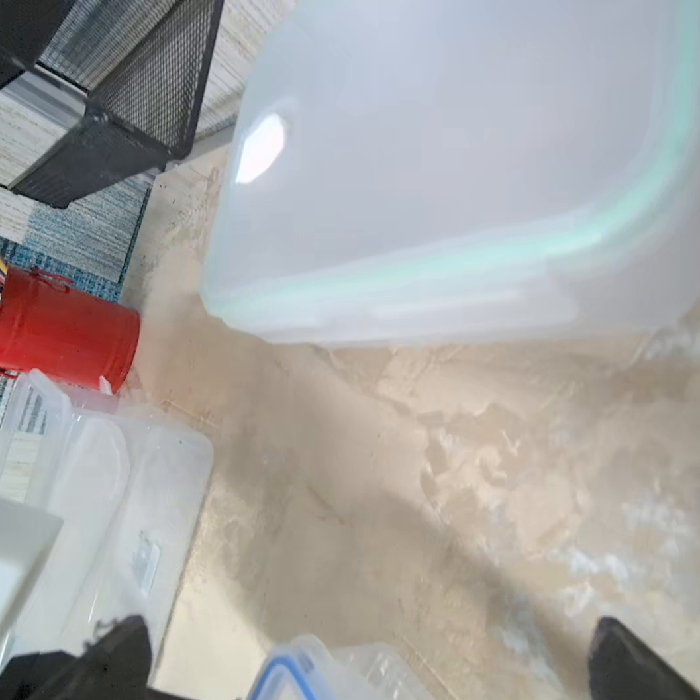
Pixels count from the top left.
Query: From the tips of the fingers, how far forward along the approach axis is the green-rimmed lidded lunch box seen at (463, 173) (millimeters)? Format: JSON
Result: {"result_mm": 63}
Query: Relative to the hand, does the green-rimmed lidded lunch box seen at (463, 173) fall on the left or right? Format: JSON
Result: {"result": "right"}
